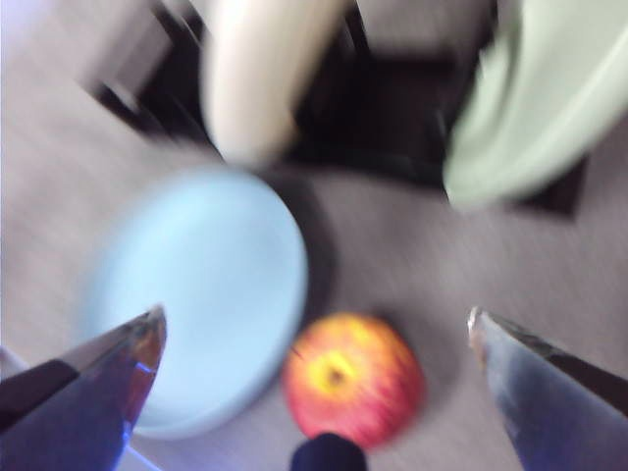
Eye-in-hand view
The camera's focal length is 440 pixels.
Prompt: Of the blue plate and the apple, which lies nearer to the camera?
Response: The apple.

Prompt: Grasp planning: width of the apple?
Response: 7 cm.

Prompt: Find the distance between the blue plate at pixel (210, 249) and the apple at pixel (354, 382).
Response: 18 cm.

